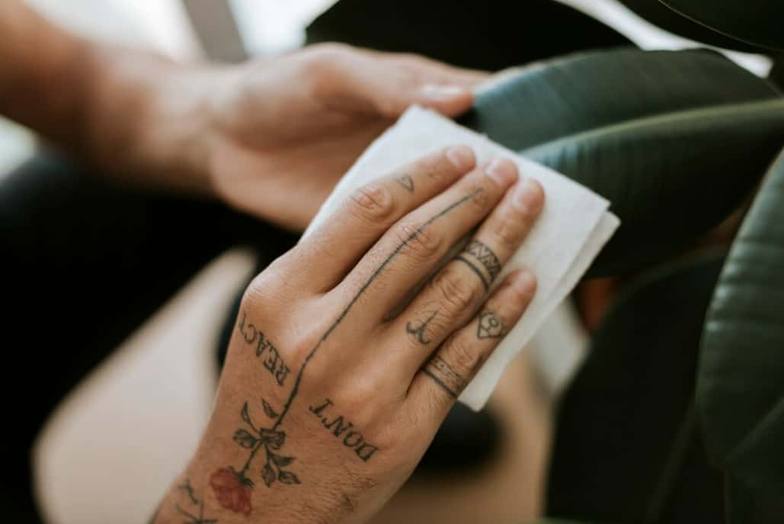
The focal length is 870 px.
**Question:** depth of the surface at (519,232)
Use cm. Format: JSON
**Answer:** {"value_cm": 35.7}

**Question:** depth of the folded tissue paper at pixel (542,247)
Use cm. Format: JSON
**Answer:** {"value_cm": 36.1}

**Question:** depth of the surface at (769,144)
Use cm. Format: JSON
**Answer:** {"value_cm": 34.1}

